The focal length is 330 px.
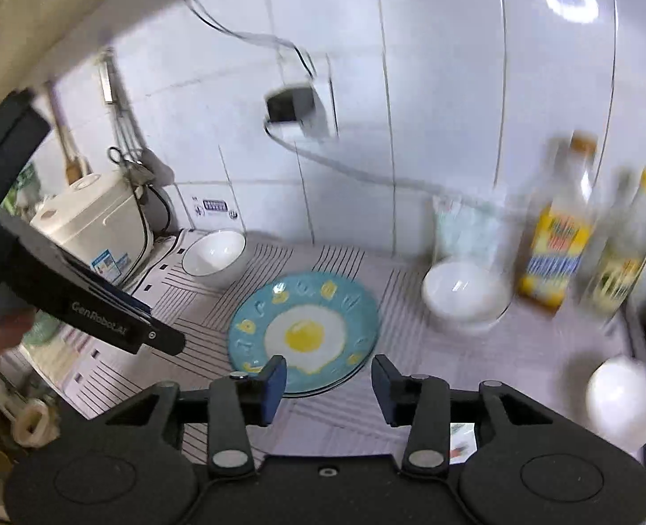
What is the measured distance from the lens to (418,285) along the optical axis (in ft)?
1.656

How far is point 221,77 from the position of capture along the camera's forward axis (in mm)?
454

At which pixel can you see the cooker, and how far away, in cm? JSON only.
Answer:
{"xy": [96, 228], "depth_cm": 52.2}

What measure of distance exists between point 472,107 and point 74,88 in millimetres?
841

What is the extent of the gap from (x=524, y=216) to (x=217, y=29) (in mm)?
536

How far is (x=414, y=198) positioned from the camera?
481 mm

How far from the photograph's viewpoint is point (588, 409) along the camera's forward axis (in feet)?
0.859

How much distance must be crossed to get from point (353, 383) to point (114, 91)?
0.688 m

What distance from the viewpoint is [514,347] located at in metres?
0.385

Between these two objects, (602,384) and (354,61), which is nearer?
(602,384)

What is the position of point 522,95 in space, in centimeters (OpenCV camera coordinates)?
(24.5, -21.3, 32.0)

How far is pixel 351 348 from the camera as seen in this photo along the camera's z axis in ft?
1.335

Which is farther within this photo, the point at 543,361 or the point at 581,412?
the point at 543,361

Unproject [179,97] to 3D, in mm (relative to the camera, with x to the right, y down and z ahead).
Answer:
(-255, -299, 503)

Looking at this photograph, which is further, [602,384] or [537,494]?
[602,384]

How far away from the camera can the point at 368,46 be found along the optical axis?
360mm

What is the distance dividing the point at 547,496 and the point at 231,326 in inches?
17.18

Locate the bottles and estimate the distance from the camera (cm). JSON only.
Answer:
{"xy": [555, 242], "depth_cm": 34.4}

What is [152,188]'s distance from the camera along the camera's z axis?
2.181 feet
